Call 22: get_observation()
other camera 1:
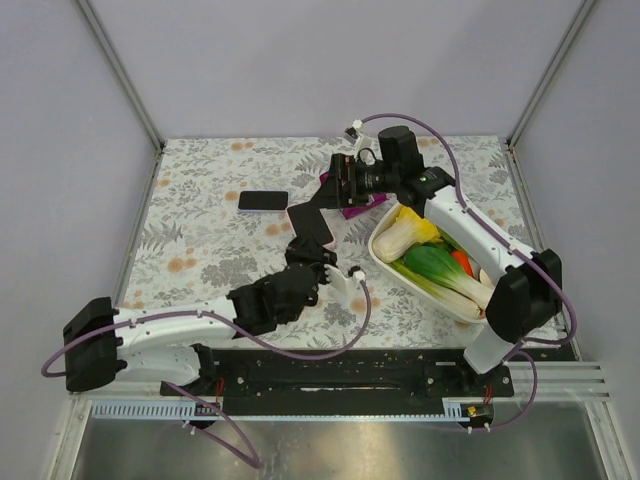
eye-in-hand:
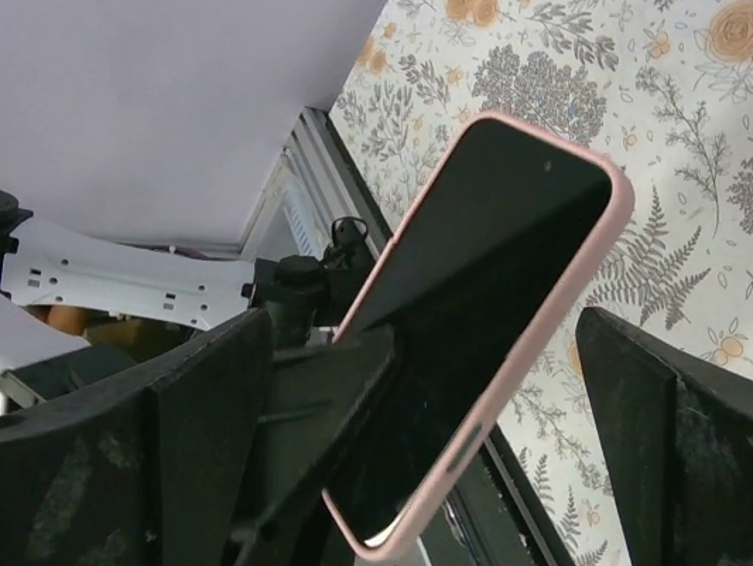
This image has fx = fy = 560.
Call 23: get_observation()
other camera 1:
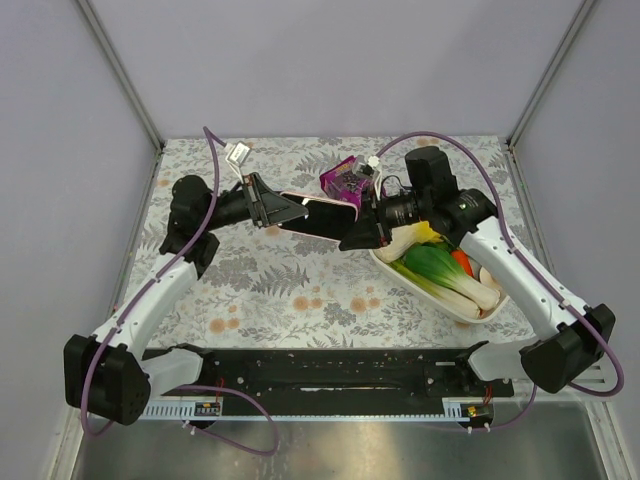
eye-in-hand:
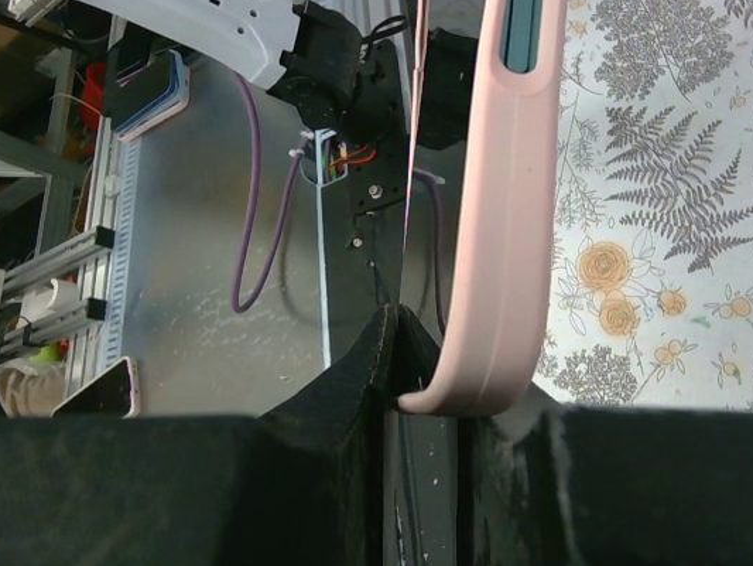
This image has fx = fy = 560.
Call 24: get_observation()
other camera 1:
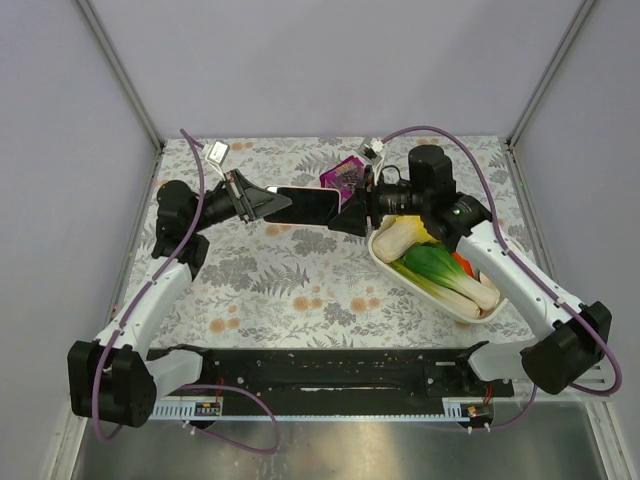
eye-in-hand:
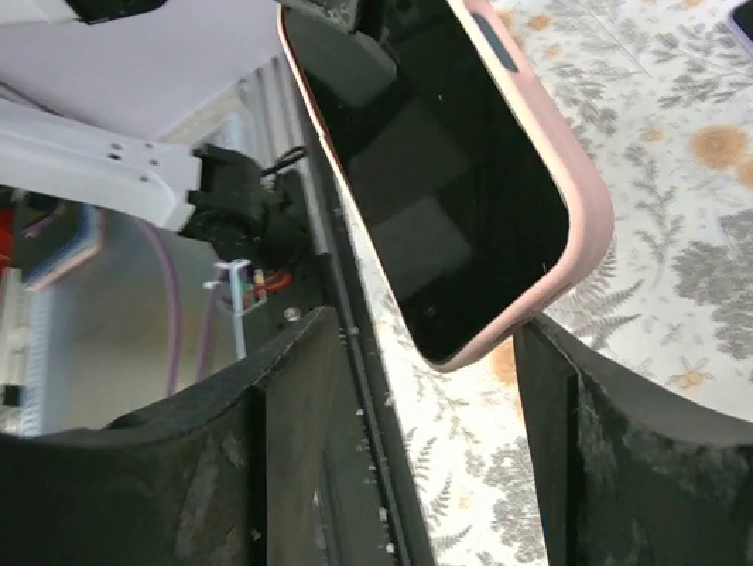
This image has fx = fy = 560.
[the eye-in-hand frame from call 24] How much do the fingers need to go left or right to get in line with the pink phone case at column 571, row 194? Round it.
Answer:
3 centimetres to the right
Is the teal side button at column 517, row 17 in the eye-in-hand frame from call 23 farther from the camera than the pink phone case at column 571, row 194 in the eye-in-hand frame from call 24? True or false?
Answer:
false
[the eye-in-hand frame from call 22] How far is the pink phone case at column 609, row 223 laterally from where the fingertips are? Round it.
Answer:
5 centimetres to the right
